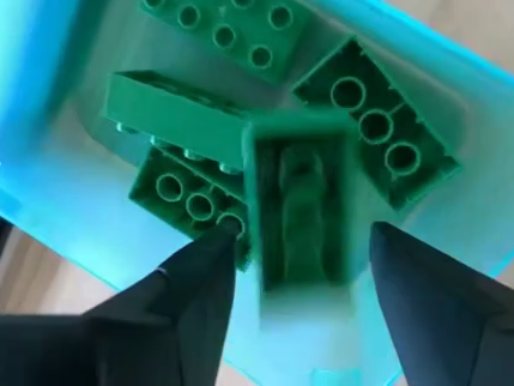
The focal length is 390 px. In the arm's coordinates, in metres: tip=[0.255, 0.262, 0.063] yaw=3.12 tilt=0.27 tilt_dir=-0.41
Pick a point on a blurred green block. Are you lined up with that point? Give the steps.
Blurred green block: pixel (301, 224)
Where the gripper would land: (314, 232)
Error right in the picture ≈ -0.004 m
Error up in the picture ≈ 0.002 m
Picture right, in the arm's axes = (cos(yaw), sin(yaw)) = (cos(3.12), sin(3.12)) = (-1.000, 0.022)
Picture up, in the arm's axes = (-sin(yaw), cos(yaw)) = (-0.022, -1.000)
Move = error right × picture right + error up × picture up = -0.004 × (-1.000, 0.022) + 0.002 × (-0.022, -1.000) = (0.004, -0.002) m
Goal = tip + move = (0.255, 0.262) + (0.004, -0.002) = (0.259, 0.260) m
Length of the move = √(0.004² + (-0.002)²) = 0.004 m
Lined up (within 0.02 m)? 0.004 < 0.02, so yes
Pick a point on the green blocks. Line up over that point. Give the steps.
Green blocks: pixel (224, 14)
Where the gripper would land: (314, 232)
Error right in the picture ≈ -0.042 m
Error up in the picture ≈ 0.068 m
Picture right, in the arm's axes = (cos(yaw), sin(yaw)) = (cos(3.12), sin(3.12)) = (-1.000, 0.022)
Picture up, in the arm's axes = (-sin(yaw), cos(yaw)) = (-0.022, -1.000)
Move = error right × picture right + error up × picture up = -0.042 × (-1.000, 0.022) + 0.068 × (-0.022, -1.000) = (0.041, -0.069) m
Goal = tip + move = (0.255, 0.262) + (0.041, -0.069) = (0.296, 0.193) m
Length of the move = √(0.041² + (-0.069)²) = 0.080 m
Already lined up (within 0.02 m)? 0.080 ≥ 0.02, so no
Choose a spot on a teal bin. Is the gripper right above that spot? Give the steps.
Teal bin: pixel (512, 145)
Where the gripper would land: (314, 232)
Error right in the picture ≈ 0.071 m
Error up in the picture ≈ 0.018 m
Picture right, in the arm's axes = (cos(yaw), sin(yaw)) = (cos(3.12), sin(3.12)) = (-1.000, 0.022)
Picture up, in the arm's axes = (-sin(yaw), cos(yaw)) = (-0.022, -1.000)
Move = error right × picture right + error up × picture up = 0.071 × (-1.000, 0.022) + 0.018 × (-0.022, -1.000) = (-0.071, -0.016) m
Goal = tip + move = (0.255, 0.262) + (-0.071, -0.016) = (0.184, 0.246) m
Length of the move = √((-0.071)² + (-0.016)²) = 0.073 m
Lined up (within 0.02 m)? 0.073 ≥ 0.02, so no
